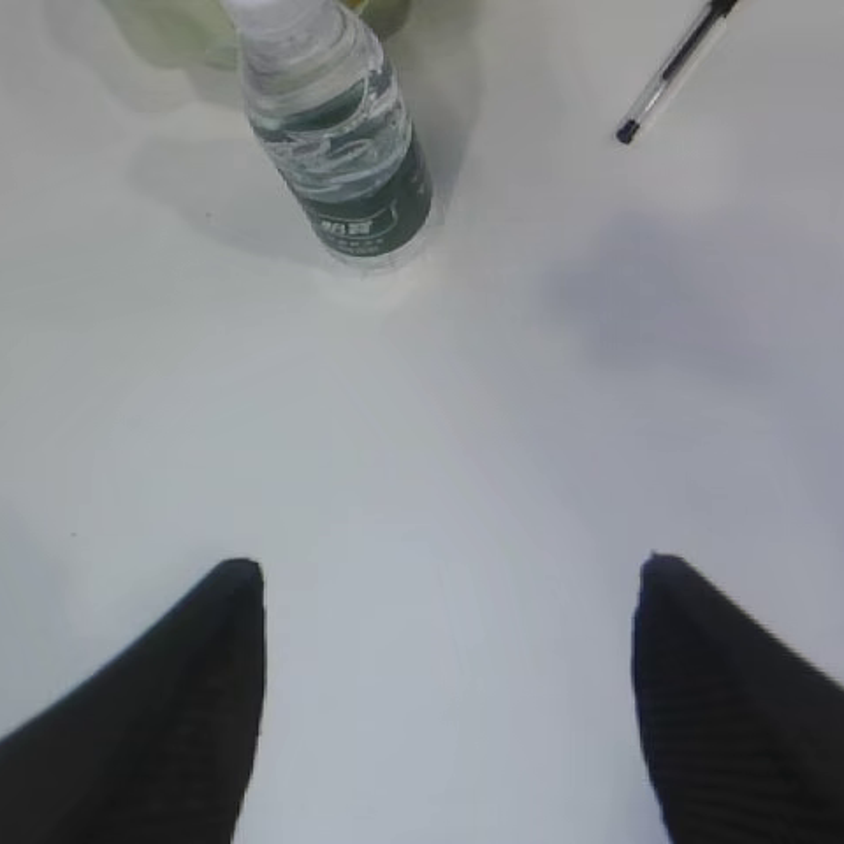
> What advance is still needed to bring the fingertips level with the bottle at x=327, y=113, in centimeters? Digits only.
21.5
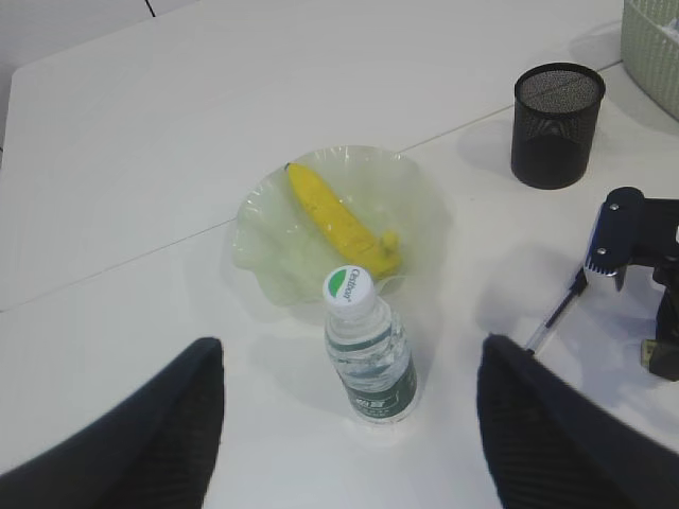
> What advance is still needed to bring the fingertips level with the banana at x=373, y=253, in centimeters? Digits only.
35.0
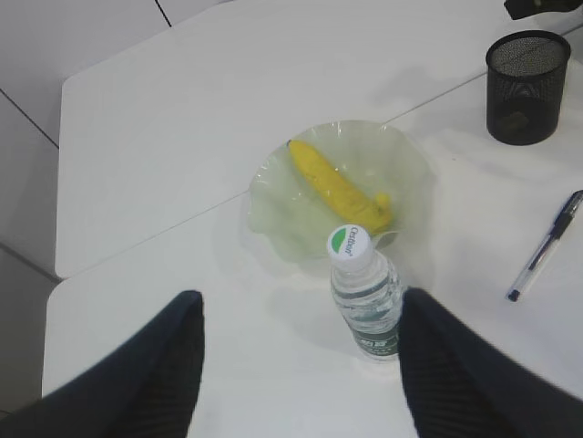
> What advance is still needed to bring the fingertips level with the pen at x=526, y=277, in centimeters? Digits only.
29.2
